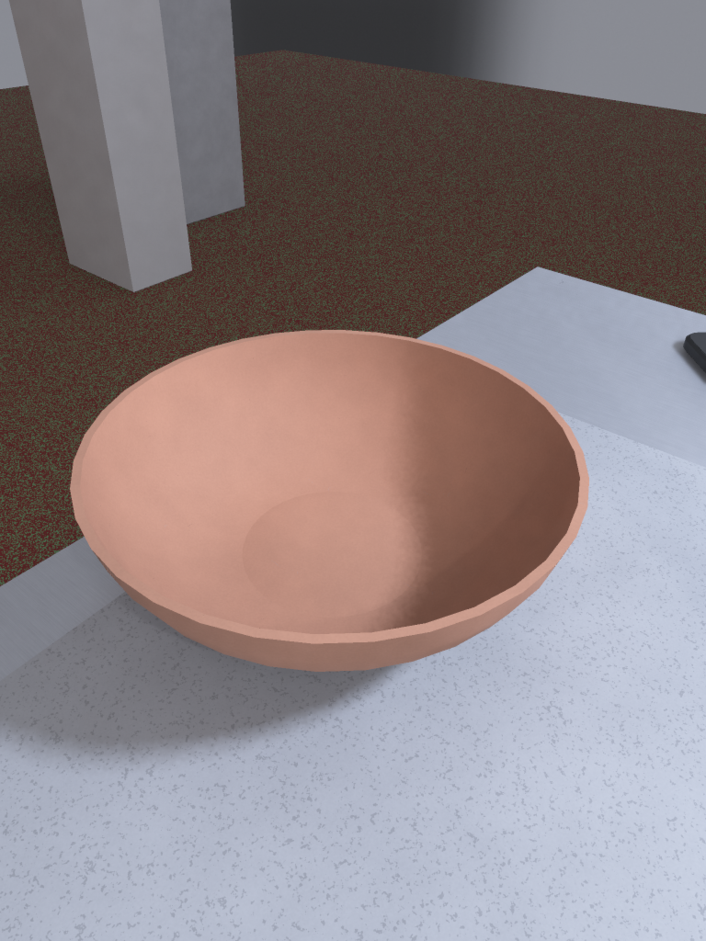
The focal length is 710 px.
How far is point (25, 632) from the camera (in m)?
0.248
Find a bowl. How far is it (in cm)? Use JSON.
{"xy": [329, 496], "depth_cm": 30.3}
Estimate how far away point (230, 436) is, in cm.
30.6
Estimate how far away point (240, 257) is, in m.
2.177
